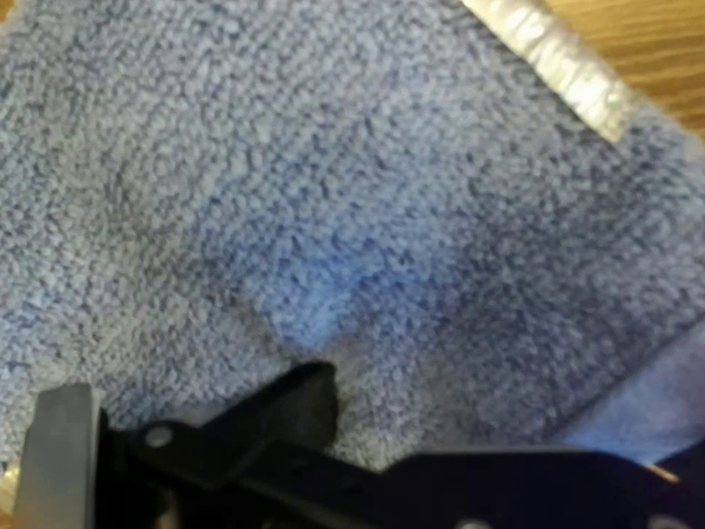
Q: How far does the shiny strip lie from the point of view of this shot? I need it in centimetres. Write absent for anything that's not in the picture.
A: Approximately 12.4 cm
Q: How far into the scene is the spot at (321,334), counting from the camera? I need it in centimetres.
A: Approximately 14.1 cm
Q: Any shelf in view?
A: No
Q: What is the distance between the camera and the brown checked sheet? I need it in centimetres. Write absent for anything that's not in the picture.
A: absent
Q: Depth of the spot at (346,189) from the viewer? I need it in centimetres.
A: Approximately 13.2 cm
